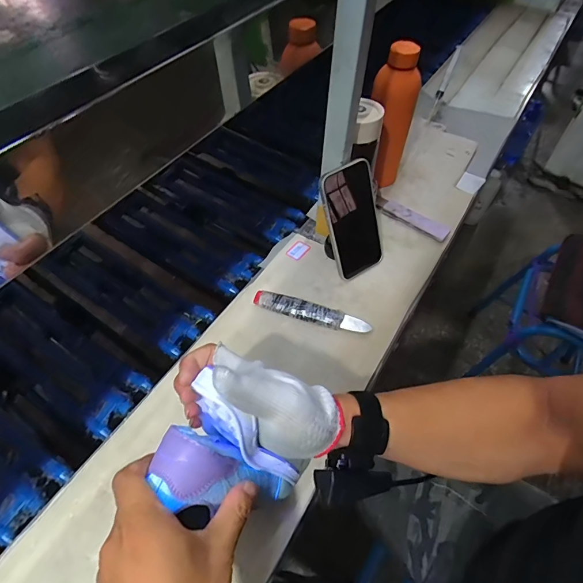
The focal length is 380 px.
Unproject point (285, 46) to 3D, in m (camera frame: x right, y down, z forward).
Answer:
(-0.010, -0.405, 0.627)

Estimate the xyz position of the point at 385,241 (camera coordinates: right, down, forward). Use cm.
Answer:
(15.2, -8.2, 61.5)

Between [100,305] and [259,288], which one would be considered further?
[100,305]

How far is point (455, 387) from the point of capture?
1.204ft

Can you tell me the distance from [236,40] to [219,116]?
0.382ft

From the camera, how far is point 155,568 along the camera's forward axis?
0.23 meters

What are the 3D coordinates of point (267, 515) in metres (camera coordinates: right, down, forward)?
(-0.026, 0.241, 0.406)

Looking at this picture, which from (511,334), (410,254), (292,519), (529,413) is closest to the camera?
(529,413)

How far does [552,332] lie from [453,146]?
454mm

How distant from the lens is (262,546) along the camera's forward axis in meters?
0.39

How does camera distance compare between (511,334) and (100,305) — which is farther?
(511,334)

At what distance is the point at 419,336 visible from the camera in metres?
1.37

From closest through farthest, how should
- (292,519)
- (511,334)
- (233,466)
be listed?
(233,466) → (292,519) → (511,334)

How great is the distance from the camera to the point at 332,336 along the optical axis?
514 mm

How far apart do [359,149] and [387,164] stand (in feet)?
0.47

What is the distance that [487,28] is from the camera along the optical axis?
3.463 ft

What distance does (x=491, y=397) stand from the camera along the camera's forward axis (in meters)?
0.35

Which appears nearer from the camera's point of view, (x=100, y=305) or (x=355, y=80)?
(x=355, y=80)

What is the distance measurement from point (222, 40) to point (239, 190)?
0.35 meters

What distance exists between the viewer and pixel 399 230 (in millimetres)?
627

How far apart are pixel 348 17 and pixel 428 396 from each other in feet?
1.22

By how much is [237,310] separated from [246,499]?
28.2cm

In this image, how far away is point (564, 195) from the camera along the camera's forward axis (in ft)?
5.58
